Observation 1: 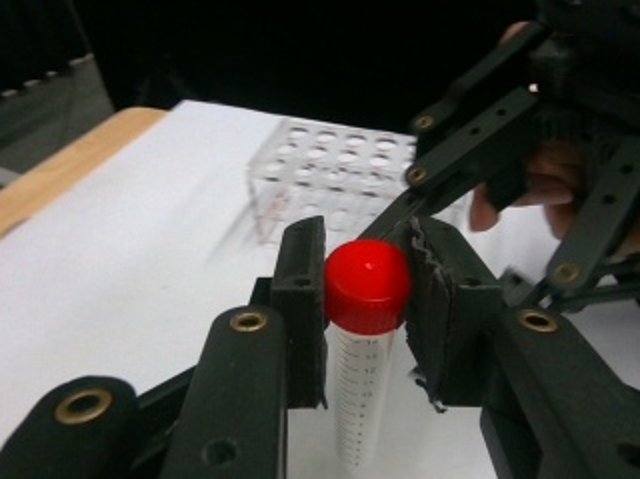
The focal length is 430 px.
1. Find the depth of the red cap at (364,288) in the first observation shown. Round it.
The distance between the lens and the red cap at (364,288) in the first observation shown is 9 cm.
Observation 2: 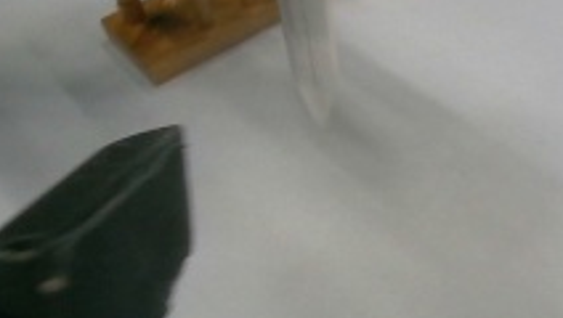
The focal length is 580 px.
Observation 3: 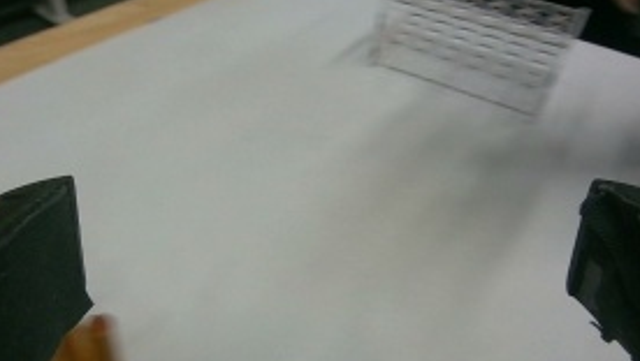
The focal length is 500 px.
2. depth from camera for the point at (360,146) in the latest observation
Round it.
The camera sees the point at (360,146) in the latest observation at a depth of 38 cm.
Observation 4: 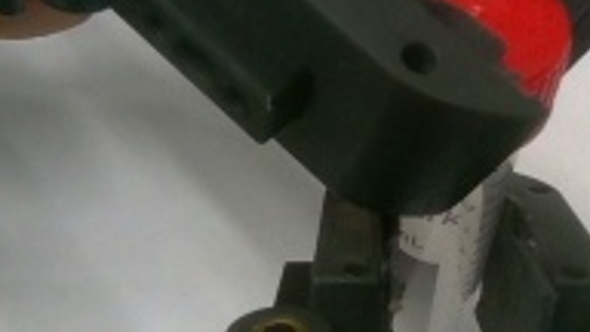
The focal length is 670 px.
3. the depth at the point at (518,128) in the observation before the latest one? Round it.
Along the camera's viewing axis, the point at (518,128) in the observation before the latest one is 43 cm out.
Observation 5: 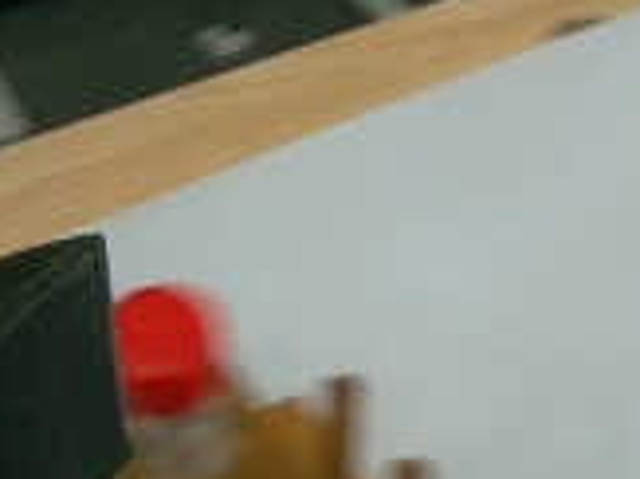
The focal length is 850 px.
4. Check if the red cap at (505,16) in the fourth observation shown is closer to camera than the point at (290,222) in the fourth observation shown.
yes
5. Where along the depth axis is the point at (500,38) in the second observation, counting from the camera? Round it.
The point at (500,38) in the second observation has a depth from the camera of 33 cm.
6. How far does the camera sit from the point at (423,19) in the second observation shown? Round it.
The distance from the camera to the point at (423,19) in the second observation shown comes out to 35 cm.
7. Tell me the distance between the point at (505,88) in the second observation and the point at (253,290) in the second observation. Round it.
As the crow flies, the point at (505,88) in the second observation to the point at (253,290) in the second observation is 17 cm.
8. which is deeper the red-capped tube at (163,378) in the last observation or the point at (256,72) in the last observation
For the red-capped tube at (163,378) in the last observation versus the point at (256,72) in the last observation, the deeper object is the point at (256,72) in the last observation.
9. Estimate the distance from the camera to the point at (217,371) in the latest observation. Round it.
From where the picture was taken, the point at (217,371) in the latest observation is about 15 cm away.
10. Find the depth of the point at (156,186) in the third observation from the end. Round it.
Along the camera's viewing axis, the point at (156,186) in the third observation from the end is 33 cm out.
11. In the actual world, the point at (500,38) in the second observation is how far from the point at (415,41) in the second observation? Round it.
The vector from the point at (500,38) in the second observation to the point at (415,41) in the second observation has a length of 5 cm.
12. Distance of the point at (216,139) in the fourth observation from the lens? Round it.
The point at (216,139) in the fourth observation appears at a camera distance of 26 cm.
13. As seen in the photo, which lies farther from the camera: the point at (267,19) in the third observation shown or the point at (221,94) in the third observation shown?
For the point at (267,19) in the third observation shown versus the point at (221,94) in the third observation shown, the deeper object is the point at (267,19) in the third observation shown.
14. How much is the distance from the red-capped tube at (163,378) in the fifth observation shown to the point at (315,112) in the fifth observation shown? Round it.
The estimated distance from the point at (315,112) in the fifth observation shown to the red-capped tube at (163,378) in the fifth observation shown is 32 cm.
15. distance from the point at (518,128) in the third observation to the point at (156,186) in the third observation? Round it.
As the crow flies, the point at (518,128) in the third observation to the point at (156,186) in the third observation is 29 cm.
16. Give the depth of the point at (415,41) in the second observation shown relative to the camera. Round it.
By my estimate, the point at (415,41) in the second observation shown is 34 cm from the camera.
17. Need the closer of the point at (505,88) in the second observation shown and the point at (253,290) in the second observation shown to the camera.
Comparing how far the point at (505,88) in the second observation shown and the point at (253,290) in the second observation shown are from the camera, the nearer is the point at (253,290) in the second observation shown.
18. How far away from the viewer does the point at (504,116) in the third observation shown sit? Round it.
The depth at the point at (504,116) in the third observation shown is 44 cm.
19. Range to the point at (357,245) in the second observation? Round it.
The estimated depth of the point at (357,245) in the second observation from the camera is 25 cm.
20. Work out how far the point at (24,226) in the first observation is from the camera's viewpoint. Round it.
The point at (24,226) in the first observation is at a depth of 38 cm.
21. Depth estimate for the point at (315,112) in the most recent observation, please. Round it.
The range from the camera to the point at (315,112) in the most recent observation is 45 cm.
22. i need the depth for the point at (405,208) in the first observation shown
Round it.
The distance between the lens and the point at (405,208) in the first observation shown is 16 cm.
